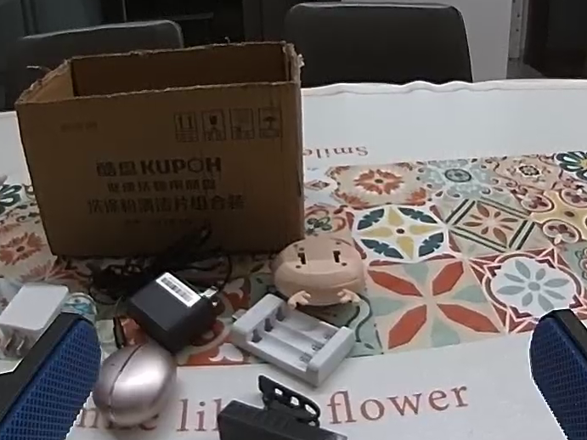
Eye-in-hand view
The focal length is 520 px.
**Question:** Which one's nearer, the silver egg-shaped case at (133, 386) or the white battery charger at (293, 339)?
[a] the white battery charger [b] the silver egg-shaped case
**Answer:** b

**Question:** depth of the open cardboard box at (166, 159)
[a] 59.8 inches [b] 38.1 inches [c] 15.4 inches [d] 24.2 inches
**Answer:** c

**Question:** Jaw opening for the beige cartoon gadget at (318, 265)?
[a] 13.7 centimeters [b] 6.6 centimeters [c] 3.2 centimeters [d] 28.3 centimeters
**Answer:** b

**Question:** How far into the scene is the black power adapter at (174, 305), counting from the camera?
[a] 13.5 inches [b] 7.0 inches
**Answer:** a

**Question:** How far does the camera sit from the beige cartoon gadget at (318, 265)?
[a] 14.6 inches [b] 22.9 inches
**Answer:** a

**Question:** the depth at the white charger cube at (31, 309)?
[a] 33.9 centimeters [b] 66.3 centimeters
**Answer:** a

